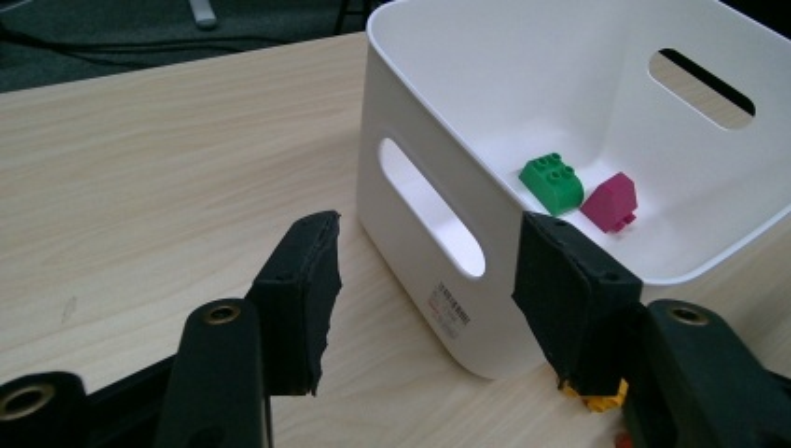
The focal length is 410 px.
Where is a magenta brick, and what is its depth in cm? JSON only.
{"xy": [612, 200], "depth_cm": 32.0}
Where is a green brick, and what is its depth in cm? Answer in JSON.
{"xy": [553, 183], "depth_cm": 32.9}
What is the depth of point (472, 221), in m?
0.17
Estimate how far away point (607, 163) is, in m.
0.38
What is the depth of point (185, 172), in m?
0.31
